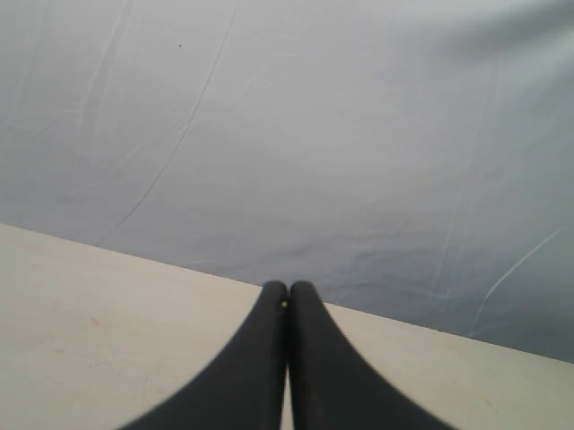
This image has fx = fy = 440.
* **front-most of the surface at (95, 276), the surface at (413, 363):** the surface at (95, 276)
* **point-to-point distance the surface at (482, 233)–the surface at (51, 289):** 30.6 in
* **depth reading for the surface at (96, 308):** 21.3 in
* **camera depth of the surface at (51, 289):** 21.4 in
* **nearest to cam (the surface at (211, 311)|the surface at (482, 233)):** the surface at (211, 311)
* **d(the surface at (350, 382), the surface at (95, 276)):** 23.8 in
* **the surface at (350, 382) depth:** 2.8 in
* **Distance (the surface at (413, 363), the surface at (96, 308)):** 18.9 in
